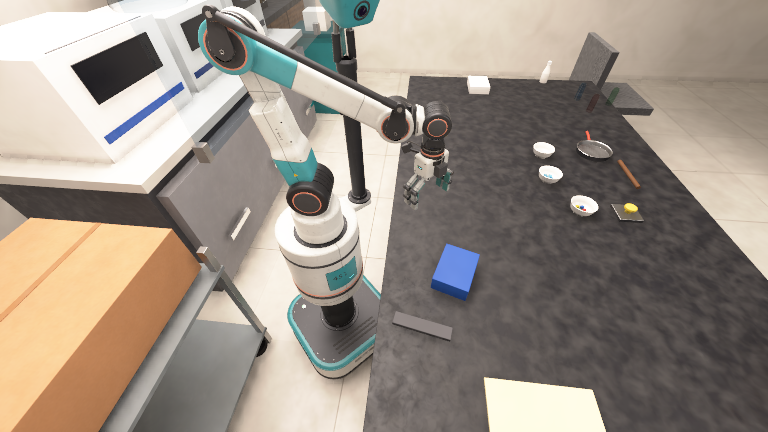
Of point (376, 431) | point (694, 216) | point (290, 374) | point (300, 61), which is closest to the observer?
point (300, 61)

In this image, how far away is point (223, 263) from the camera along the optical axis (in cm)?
176.7

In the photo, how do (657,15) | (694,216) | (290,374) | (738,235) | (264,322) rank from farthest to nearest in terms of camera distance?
(657,15) → (738,235) → (264,322) → (290,374) → (694,216)

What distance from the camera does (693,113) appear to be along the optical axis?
3.326 meters

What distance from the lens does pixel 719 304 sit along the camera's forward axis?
0.964m

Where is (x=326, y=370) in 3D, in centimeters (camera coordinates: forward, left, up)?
(138.2, 26.4, -70.8)

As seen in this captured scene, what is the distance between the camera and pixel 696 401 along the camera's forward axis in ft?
2.559

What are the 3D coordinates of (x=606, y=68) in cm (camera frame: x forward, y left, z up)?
(223.0, -164.6, 109.1)

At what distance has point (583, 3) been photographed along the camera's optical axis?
346.5 cm

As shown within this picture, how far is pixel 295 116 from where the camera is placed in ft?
8.719

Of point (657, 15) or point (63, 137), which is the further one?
point (657, 15)

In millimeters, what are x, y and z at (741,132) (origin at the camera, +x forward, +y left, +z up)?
(3046, -3611, 843)

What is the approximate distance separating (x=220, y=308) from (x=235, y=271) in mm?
229

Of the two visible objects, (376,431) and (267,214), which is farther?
(267,214)

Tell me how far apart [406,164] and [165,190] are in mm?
1118

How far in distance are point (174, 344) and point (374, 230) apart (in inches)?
55.86

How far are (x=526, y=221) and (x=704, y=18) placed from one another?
442.2 cm

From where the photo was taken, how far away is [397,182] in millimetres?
1408

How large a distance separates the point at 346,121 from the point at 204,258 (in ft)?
2.335

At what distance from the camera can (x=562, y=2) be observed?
3.480 metres

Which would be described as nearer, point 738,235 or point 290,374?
point 290,374

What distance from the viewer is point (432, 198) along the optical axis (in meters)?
1.328

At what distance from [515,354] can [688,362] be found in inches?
18.74
